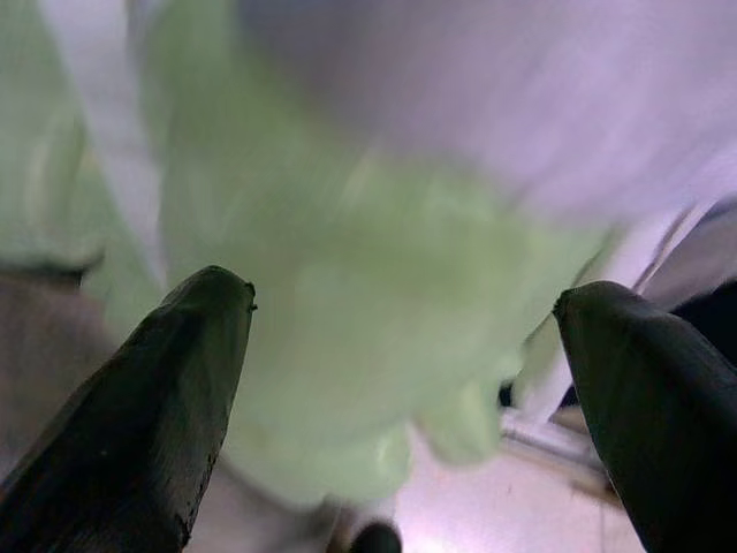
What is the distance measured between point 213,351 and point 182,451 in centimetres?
1.7

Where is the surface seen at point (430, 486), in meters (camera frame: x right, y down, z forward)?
(0.082, 0.287, 0.617)

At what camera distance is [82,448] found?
0.053 m

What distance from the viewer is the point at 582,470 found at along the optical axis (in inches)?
23.34

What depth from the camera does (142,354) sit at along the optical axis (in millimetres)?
65

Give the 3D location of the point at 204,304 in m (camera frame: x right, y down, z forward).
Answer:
(-0.028, 0.006, 0.079)

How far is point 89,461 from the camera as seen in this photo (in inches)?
2.05

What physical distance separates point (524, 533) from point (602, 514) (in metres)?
0.108

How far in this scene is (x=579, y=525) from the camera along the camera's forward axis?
61.5cm

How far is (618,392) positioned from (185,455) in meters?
0.070

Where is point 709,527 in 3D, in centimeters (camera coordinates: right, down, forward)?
(4.4, 3.3, 6.1)

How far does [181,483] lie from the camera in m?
0.068

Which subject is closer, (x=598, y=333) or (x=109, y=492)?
(x=109, y=492)

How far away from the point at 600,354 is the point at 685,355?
19 mm

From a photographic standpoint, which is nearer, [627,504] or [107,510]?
[107,510]

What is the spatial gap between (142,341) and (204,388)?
13mm

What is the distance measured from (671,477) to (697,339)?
0.020 m

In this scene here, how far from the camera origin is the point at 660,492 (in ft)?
0.223

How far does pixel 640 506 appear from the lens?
2.88 inches

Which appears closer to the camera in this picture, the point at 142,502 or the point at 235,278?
the point at 142,502

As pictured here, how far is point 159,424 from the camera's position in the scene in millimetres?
60
